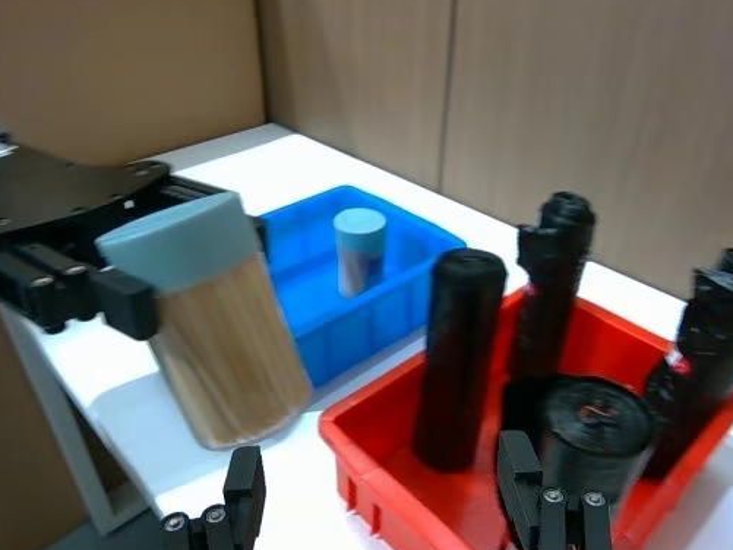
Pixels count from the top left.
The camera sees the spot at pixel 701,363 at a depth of 35.1 cm.
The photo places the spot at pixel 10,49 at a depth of 68.1 cm.
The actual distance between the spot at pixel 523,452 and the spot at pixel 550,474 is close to 9.9 cm.
